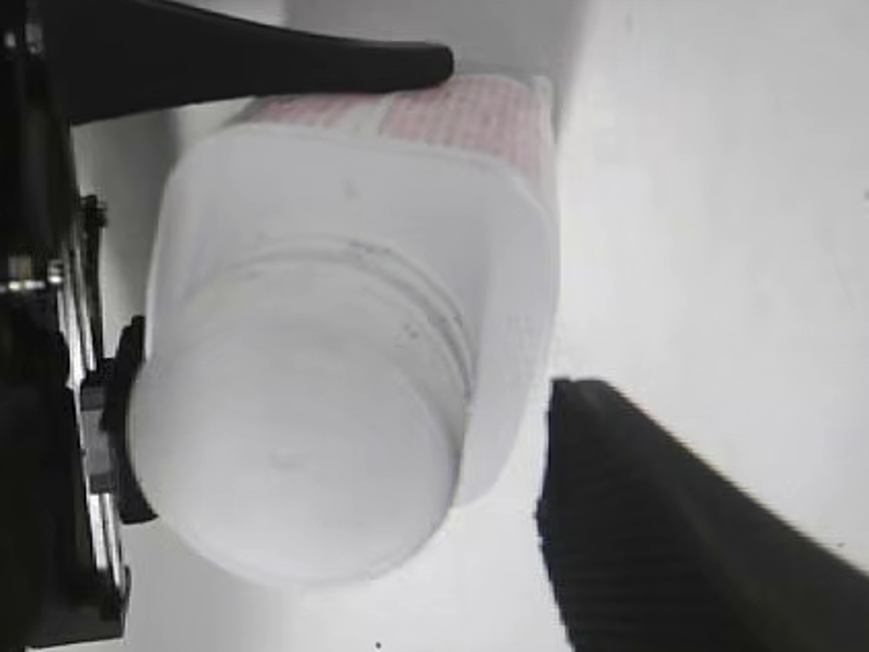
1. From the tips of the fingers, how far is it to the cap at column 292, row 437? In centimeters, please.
about 1.2 cm
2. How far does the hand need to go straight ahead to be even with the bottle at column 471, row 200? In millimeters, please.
about 19 mm
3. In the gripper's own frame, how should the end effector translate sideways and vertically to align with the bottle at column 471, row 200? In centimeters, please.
right by 2.3 cm and up by 2.5 cm
